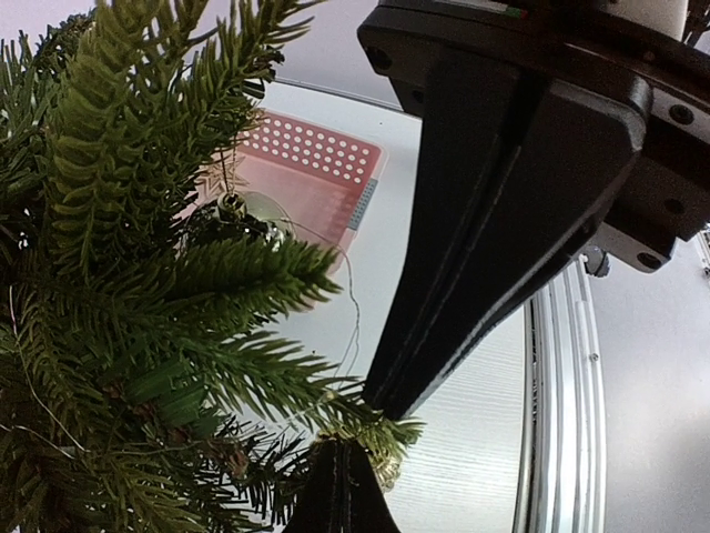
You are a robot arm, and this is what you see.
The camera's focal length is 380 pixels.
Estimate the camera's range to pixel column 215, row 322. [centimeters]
The depth is 7.5 cm.
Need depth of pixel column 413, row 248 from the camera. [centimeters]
Roughly 7.8 cm.
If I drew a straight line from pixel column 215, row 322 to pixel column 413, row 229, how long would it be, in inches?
Estimated: 1.8 in.
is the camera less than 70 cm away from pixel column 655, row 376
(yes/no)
yes
